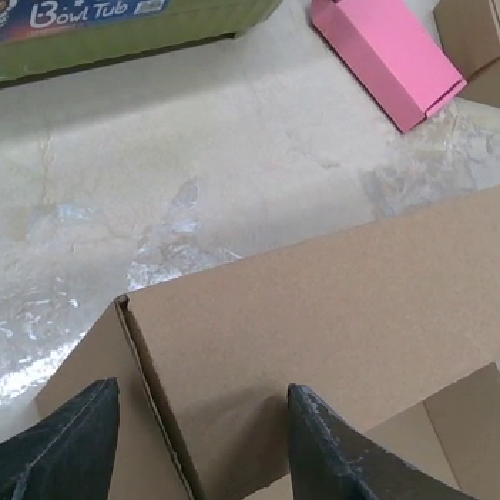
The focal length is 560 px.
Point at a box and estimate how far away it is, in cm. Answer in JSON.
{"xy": [366, 22], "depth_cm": 46.7}
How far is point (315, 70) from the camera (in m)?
0.46
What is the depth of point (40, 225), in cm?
32.4
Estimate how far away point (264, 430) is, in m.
0.14
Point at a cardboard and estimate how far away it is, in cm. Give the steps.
Location: (375, 314)
Endpoints: (313, 241), (395, 415)
Span in the image = √((395 − 313)² + (415 − 241)²) = 192 px
Actual span ≈ 5.8 cm
Depth = focal length × actual span / span in the image = 560 × 5.8 / 192 = 16.9 cm
